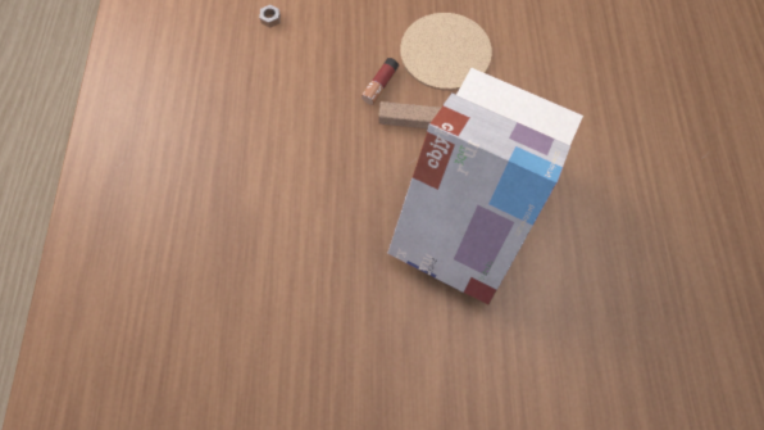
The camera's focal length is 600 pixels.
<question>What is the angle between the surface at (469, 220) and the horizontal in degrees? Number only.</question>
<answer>65</answer>
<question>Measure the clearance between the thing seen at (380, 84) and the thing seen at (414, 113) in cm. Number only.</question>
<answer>0.7</answer>
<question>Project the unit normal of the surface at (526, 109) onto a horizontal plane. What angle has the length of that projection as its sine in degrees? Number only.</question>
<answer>0</answer>
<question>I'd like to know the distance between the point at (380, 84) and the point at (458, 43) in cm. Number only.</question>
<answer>9.7</answer>
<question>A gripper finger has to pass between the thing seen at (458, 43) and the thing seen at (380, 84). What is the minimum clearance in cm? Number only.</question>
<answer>0.7</answer>
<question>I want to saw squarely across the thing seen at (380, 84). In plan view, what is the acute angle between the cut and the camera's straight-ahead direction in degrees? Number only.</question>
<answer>60</answer>
